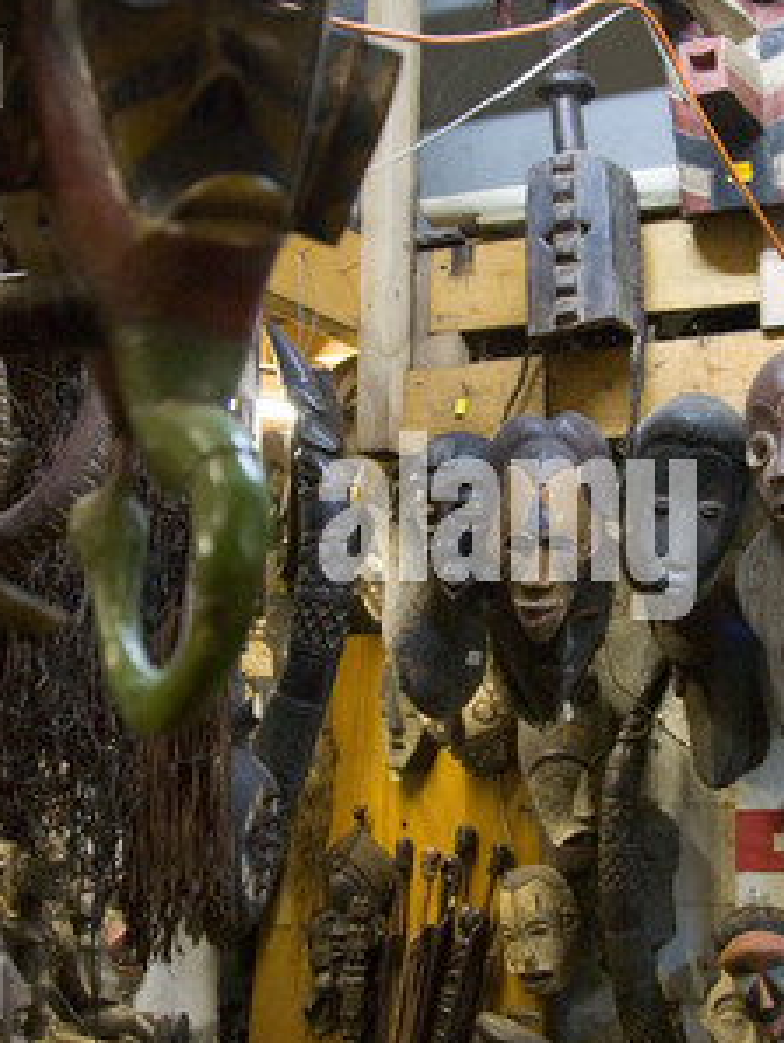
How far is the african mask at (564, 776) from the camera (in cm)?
269.1
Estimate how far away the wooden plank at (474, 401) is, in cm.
269.1
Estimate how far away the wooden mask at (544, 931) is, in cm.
266.8
